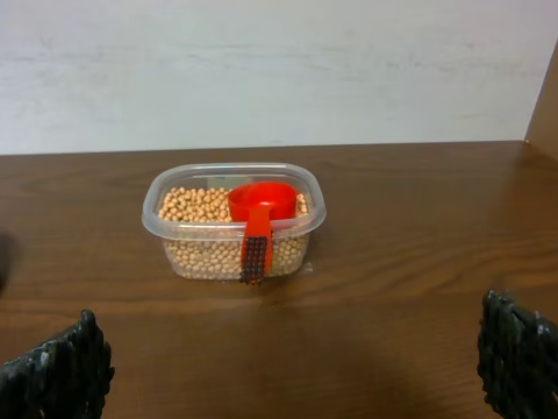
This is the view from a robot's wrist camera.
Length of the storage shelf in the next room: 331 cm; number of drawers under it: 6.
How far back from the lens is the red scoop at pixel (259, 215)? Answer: 0.312 meters.
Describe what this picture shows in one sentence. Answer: A clear plastic container of small tan beans with a red scoop resting in it sits on a brown wooden table, with two dark gripper fingers at the lower edges.
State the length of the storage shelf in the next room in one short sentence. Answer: The storage shelf in the next room is 331 cm long.
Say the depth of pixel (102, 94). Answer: 0.547 meters.
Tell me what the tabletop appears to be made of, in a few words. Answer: Dark brown wood.
